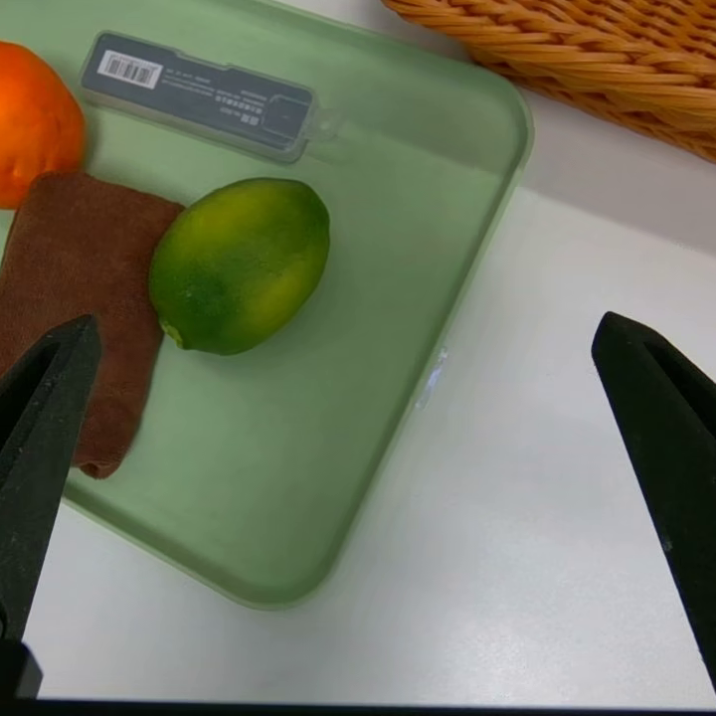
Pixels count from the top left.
- the grey packet how wide
(Unit: mm)
= 37
- Depth to the grey packet, please. (Unit: mm)
= 321
